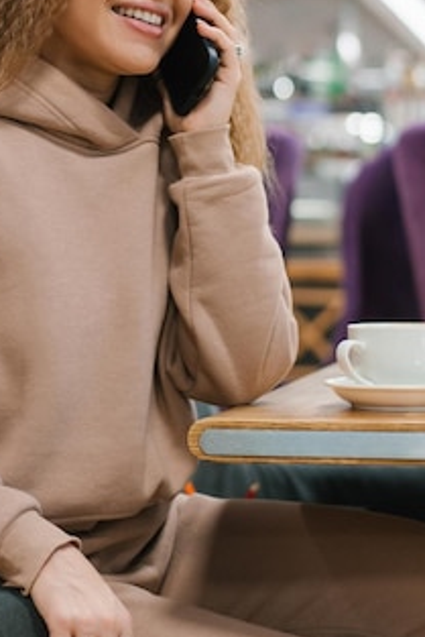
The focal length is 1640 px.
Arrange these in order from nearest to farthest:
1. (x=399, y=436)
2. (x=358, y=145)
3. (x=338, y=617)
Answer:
1. (x=399, y=436)
2. (x=338, y=617)
3. (x=358, y=145)

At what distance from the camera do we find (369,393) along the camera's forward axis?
1447mm

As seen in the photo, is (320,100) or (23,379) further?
(320,100)

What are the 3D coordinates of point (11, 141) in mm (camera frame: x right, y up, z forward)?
(-198, 174, 1601)

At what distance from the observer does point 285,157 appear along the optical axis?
3988 millimetres

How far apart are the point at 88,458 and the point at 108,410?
53mm

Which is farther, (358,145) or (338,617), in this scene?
(358,145)

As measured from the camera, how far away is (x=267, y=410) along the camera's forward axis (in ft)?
4.89

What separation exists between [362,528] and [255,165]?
0.43 m

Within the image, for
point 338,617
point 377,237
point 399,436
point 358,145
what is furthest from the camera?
point 358,145

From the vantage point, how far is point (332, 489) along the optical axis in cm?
207

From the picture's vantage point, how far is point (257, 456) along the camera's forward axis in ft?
4.53

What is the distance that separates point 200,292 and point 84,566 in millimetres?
381

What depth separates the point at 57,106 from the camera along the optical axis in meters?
1.63

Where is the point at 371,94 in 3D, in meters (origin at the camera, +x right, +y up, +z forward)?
(1.49, 2.10, 15.34)

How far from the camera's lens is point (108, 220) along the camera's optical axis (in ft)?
5.35

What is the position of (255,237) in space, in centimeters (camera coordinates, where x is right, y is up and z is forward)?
(4, 8, 168)

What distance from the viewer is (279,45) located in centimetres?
1691

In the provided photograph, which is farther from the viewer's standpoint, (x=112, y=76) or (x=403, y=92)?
(x=403, y=92)

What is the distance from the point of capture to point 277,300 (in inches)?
66.7

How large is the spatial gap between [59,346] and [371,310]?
2074mm

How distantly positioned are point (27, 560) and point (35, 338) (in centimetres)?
26

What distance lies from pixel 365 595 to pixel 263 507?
0.17 m
